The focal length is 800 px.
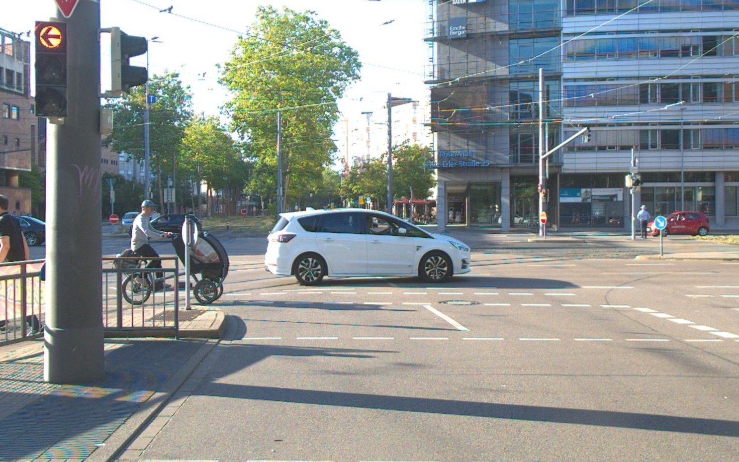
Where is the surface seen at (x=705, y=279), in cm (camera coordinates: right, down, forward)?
(785, 107, 1888)

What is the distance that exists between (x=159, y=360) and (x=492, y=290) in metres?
9.21

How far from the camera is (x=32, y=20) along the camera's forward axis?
23.9 ft

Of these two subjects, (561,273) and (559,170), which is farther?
(559,170)

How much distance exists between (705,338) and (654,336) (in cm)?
62

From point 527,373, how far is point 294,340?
325cm

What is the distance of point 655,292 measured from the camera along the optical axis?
16.2m

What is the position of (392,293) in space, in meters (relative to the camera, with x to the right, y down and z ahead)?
(0.44, 1.17, 15.81)

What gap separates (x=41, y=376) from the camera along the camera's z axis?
301 inches

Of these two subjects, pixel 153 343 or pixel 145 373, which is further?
pixel 153 343

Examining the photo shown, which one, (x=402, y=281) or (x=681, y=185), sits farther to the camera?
(x=681, y=185)

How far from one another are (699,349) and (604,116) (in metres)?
53.3

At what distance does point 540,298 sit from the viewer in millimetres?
14920

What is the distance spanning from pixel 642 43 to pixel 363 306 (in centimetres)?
5239

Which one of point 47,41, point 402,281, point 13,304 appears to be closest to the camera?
point 47,41

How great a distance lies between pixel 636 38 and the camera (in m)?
59.7

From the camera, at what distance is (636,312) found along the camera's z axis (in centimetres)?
1317

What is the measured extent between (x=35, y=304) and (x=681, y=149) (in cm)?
5724

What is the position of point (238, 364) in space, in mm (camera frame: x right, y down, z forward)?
(-1365, 1322, 8368)

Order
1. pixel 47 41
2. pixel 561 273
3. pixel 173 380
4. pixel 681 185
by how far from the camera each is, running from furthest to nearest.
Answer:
pixel 681 185
pixel 561 273
pixel 173 380
pixel 47 41

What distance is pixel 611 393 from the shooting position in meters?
7.16

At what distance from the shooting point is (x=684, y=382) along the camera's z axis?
7.62m

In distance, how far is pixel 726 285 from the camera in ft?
57.6
